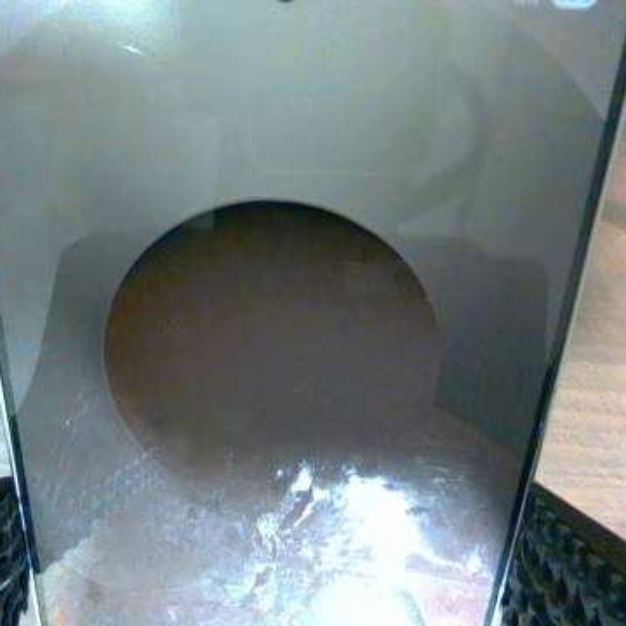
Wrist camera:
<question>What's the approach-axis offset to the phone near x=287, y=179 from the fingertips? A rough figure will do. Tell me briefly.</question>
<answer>Around 10 mm forward.</answer>
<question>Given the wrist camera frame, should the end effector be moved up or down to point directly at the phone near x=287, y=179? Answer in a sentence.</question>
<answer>It's up.</answer>
